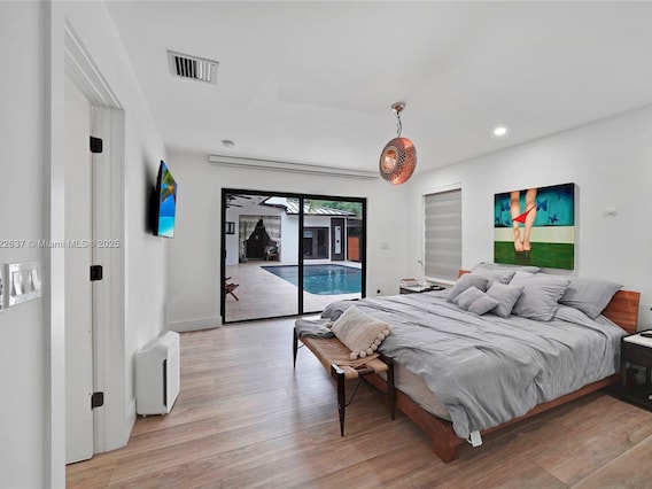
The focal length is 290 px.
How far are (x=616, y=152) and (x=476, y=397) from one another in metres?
2.89

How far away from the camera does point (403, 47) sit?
191 centimetres

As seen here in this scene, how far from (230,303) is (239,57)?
425 cm

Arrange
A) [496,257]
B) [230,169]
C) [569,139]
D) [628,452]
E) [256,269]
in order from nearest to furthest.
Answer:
1. [628,452]
2. [569,139]
3. [496,257]
4. [230,169]
5. [256,269]

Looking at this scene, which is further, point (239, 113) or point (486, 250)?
point (486, 250)

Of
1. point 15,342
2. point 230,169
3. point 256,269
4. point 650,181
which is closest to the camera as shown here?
point 15,342

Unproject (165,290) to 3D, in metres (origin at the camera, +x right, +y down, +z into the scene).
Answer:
(-2.18, 0.64, 4.15)

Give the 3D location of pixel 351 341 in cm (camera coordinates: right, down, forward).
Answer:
(23, 82, 247)

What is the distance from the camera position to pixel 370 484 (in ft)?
5.30

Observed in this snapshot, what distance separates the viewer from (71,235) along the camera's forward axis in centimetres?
185

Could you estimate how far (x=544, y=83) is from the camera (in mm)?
2268

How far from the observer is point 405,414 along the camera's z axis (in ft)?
7.06

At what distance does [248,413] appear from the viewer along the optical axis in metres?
2.33

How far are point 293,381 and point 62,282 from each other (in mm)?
2168

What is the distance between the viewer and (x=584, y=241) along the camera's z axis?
3.03m

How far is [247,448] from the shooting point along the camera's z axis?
1942 mm

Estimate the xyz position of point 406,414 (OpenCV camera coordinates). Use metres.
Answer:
(0.59, 1.22, 2.08)

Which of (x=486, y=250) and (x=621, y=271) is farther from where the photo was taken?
(x=486, y=250)

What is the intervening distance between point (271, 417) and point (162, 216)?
195 centimetres

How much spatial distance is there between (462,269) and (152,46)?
14.7 ft

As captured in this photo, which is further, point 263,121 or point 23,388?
point 263,121

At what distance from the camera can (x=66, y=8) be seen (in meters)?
1.20

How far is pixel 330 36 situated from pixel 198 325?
4.12m
